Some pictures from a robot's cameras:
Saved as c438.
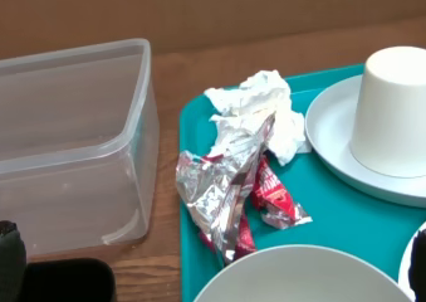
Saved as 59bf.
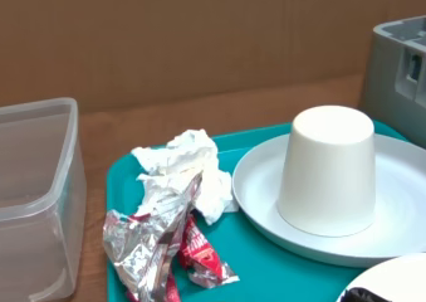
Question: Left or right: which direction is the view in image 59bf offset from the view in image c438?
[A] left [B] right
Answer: B

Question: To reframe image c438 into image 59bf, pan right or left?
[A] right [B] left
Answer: A

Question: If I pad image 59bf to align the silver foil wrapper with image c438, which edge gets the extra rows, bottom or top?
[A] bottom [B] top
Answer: A

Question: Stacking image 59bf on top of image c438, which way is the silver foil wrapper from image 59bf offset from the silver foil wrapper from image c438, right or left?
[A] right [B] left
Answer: B

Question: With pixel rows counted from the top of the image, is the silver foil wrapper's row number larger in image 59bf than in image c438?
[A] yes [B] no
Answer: A

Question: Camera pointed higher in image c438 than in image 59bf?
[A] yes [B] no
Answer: B

